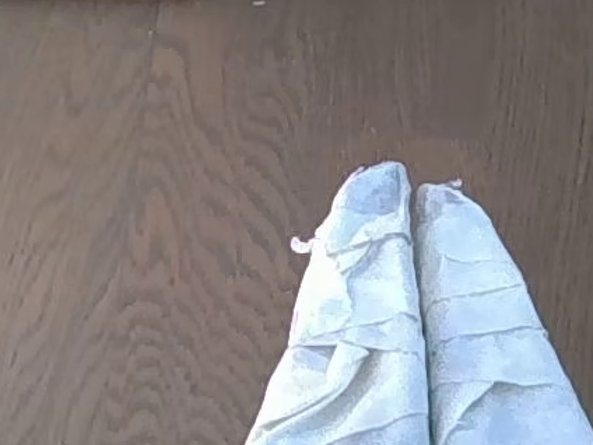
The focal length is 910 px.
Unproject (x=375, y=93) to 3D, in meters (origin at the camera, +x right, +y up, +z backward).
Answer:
(0.059, 0.097, -0.692)

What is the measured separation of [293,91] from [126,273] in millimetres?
184

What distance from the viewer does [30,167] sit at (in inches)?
27.24

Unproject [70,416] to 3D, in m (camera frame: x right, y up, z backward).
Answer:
(-0.159, -0.137, -0.646)

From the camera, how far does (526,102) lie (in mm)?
684

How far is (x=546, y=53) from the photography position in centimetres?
69.3

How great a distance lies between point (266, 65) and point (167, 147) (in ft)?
0.322

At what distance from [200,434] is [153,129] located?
0.228 meters

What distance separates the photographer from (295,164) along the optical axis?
2.239 feet

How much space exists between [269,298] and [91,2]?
273 mm

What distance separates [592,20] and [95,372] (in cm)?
45.3

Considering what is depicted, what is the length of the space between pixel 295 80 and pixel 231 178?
90mm

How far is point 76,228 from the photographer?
67.9 centimetres

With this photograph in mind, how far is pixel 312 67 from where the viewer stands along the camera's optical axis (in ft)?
2.296

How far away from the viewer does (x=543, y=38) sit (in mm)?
695

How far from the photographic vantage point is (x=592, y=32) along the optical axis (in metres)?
0.694

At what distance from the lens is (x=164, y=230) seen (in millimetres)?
675

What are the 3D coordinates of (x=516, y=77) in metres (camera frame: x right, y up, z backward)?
(0.165, 0.108, -0.689)
